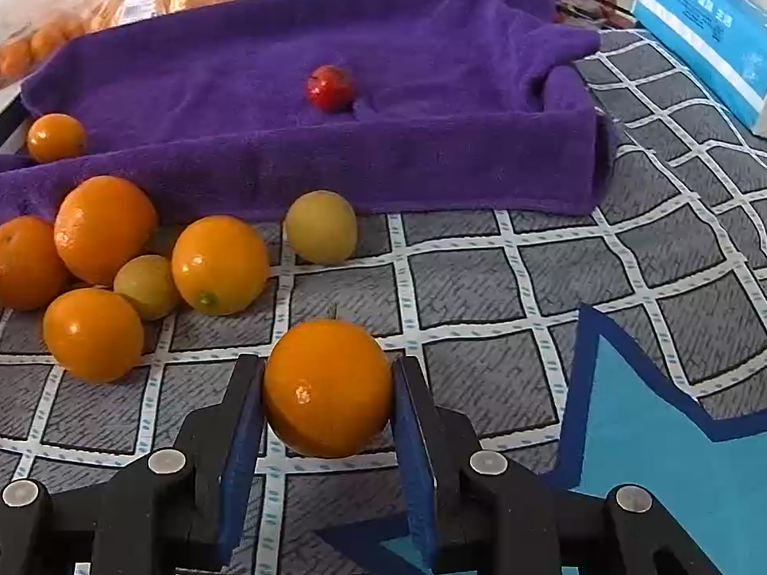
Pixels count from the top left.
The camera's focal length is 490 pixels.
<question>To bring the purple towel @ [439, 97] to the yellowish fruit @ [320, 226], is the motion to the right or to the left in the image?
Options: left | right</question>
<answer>left</answer>
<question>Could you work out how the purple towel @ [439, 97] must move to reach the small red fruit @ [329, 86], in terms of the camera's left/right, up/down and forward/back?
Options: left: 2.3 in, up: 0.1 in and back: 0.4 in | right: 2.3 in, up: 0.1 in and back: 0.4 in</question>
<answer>left: 2.3 in, up: 0.1 in and back: 0.4 in</answer>
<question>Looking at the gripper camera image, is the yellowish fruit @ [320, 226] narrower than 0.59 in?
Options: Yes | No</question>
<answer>No</answer>
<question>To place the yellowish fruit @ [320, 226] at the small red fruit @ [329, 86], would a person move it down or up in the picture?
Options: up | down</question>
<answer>up</answer>
